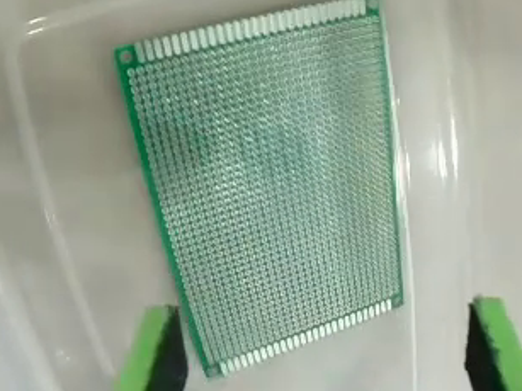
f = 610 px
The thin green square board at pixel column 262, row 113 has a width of 8 centimetres.
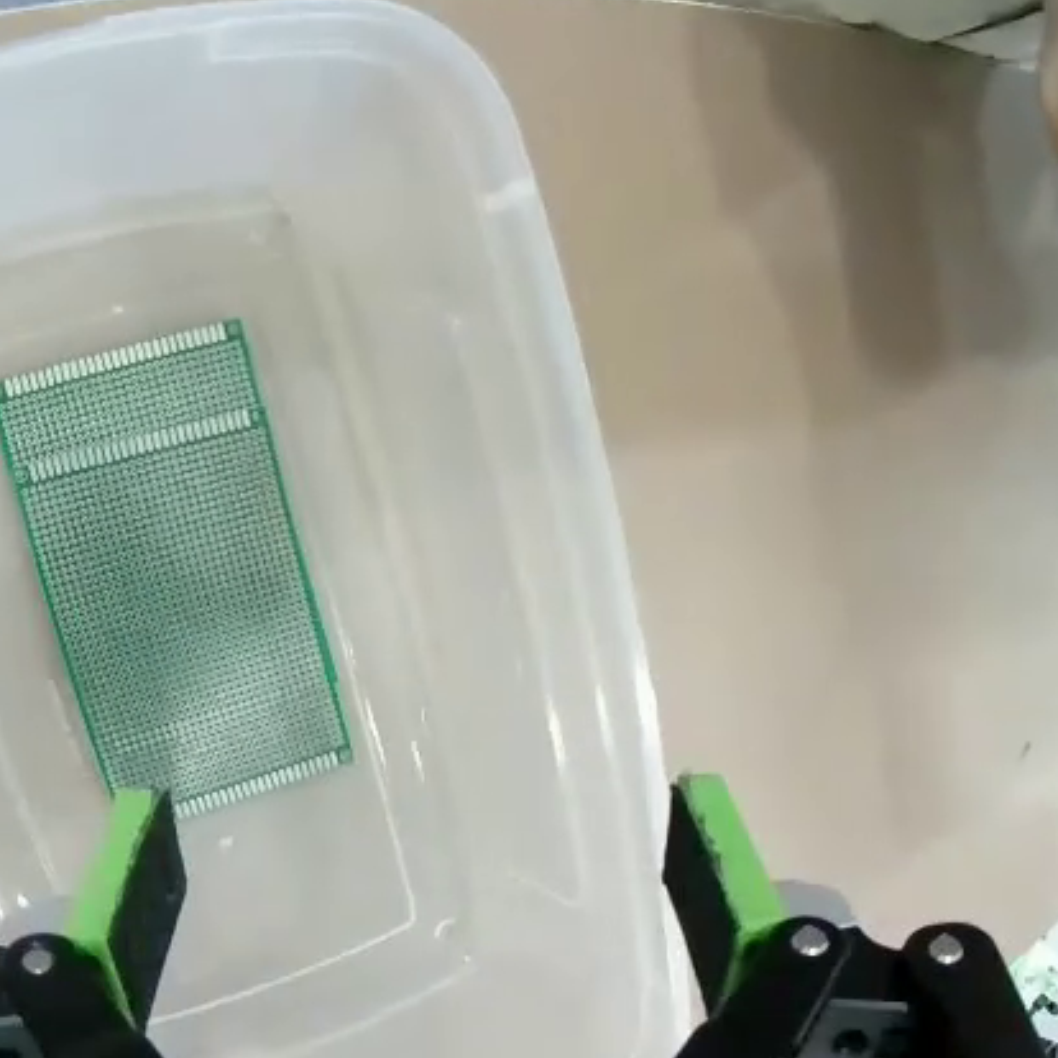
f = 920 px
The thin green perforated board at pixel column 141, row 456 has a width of 8 centimetres.
